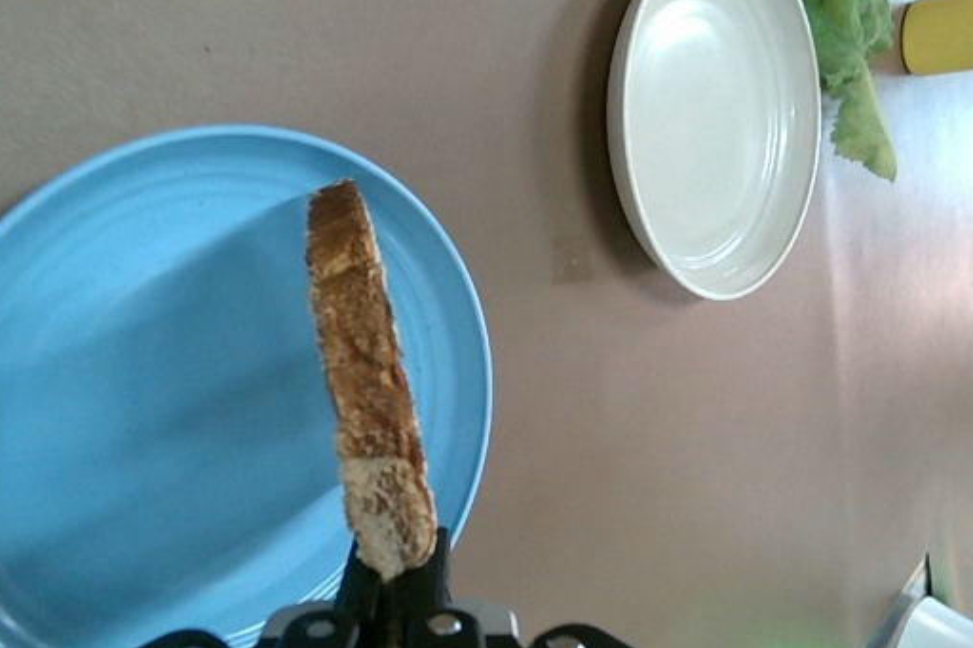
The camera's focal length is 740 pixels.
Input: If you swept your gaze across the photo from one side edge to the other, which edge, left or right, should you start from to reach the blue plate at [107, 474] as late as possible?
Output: right
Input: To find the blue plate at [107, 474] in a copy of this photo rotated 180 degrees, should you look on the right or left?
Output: right
